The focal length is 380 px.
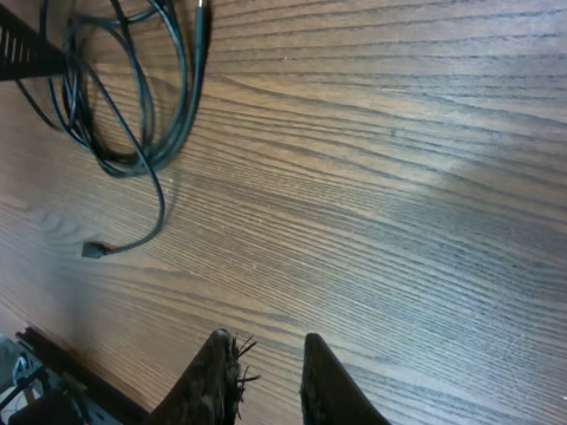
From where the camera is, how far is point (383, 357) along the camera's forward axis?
0.251 metres

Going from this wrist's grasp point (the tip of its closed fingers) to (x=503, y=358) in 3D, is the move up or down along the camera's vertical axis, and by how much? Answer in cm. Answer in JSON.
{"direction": "down", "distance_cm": 4.5}

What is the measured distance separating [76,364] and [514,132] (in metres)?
0.539

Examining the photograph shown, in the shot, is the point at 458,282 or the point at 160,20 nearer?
the point at 458,282

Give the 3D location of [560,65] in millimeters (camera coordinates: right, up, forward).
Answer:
(119, 63, 166)

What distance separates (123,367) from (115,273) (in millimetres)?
123

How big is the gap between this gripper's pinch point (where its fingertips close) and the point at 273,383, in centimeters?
24.0

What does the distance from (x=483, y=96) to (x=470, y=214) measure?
0.059 meters

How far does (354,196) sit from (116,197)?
0.771 ft

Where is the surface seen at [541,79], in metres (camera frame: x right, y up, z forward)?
(0.114, 0.059, 0.170)

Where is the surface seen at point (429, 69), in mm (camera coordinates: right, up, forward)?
(73, 72, 192)

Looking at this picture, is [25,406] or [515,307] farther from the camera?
[25,406]

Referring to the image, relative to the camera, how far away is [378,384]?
259mm

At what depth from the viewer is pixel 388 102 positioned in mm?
206

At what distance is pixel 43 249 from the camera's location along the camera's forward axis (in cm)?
46.0

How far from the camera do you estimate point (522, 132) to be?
0.179 meters

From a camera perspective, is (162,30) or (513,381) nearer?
(513,381)

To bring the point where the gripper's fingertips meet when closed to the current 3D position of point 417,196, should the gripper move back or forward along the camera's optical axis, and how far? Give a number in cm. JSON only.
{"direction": "forward", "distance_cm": 11.7}

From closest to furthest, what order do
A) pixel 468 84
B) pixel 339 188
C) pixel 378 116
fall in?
pixel 468 84 → pixel 378 116 → pixel 339 188

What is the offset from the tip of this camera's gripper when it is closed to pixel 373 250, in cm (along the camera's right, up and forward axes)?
(5.7, 1.1, 13.9)

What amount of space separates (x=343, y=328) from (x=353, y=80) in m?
0.160

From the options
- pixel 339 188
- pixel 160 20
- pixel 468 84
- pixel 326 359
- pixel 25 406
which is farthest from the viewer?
pixel 25 406

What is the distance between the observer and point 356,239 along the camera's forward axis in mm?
238

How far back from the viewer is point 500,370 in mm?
214

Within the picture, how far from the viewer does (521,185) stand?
0.607 ft

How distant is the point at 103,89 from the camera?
322mm

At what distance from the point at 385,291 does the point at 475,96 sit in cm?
12.0
